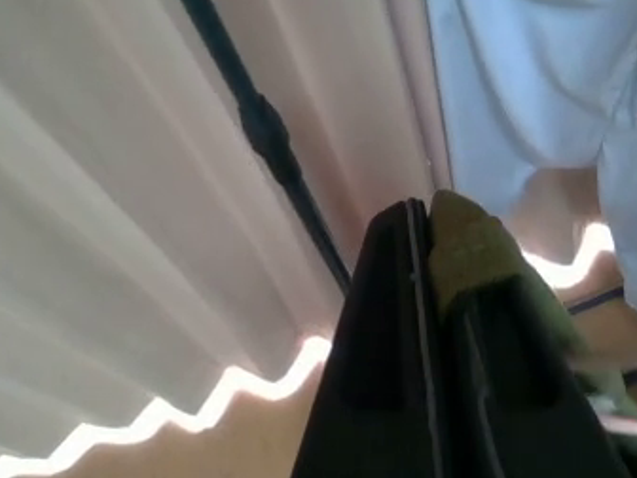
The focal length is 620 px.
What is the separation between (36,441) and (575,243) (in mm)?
1199

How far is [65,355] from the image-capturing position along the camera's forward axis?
43.68 inches

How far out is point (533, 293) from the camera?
10.1 cm

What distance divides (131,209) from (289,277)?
15.42 inches

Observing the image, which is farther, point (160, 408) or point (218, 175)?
point (160, 408)

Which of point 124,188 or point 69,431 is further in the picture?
point 69,431

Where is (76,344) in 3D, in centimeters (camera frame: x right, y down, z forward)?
(-39.8, 17.5, 106.5)

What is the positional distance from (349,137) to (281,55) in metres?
0.163

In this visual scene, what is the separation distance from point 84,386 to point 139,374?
0.102m

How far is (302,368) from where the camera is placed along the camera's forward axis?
1.405m

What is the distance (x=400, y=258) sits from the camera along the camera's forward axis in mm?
112

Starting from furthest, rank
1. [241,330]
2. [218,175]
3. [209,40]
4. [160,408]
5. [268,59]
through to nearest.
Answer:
1. [160,408]
2. [241,330]
3. [218,175]
4. [268,59]
5. [209,40]

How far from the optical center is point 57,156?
0.739 meters

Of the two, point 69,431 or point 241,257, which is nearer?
point 241,257

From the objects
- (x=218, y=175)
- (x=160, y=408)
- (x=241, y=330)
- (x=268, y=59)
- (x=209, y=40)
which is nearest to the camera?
(x=209, y=40)

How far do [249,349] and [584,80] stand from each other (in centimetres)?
81.0

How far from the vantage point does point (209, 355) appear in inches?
52.99

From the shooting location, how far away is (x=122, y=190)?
2.660 ft

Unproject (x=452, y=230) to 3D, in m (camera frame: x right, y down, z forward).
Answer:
(0.026, -0.002, 0.116)

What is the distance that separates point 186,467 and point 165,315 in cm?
46.0

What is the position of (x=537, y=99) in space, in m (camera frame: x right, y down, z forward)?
(0.272, -0.174, 0.741)

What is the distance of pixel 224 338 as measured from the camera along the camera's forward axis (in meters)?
1.197

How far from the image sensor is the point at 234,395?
1.470 meters
